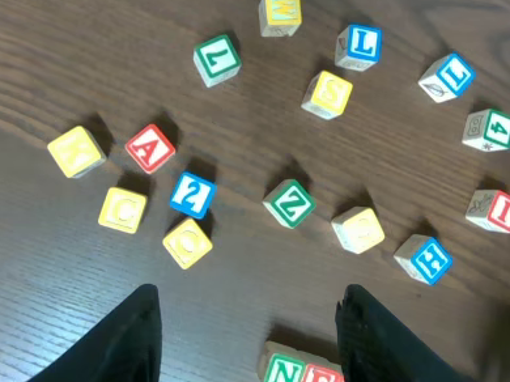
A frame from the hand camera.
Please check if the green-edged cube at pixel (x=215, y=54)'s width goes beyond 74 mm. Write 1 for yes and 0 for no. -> 0
